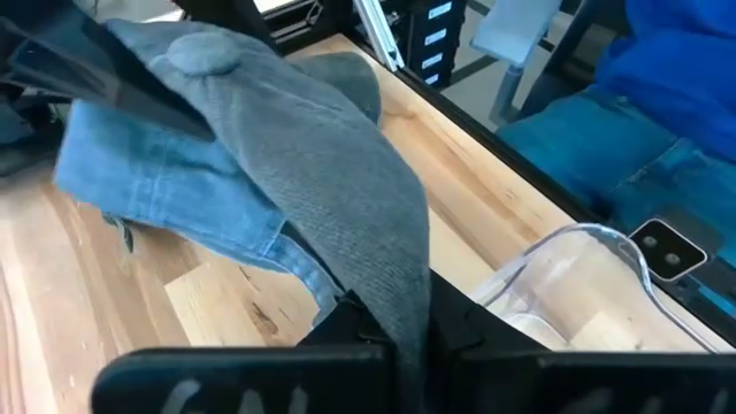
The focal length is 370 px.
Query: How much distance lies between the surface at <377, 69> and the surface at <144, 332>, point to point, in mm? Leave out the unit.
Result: 361
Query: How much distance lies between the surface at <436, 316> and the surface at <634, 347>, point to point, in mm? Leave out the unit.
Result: 282
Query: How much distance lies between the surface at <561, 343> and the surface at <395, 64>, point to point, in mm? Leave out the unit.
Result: 343
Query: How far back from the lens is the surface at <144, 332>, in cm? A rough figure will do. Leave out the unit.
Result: 28
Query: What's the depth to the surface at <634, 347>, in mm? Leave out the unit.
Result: 271
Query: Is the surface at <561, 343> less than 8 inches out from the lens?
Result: no
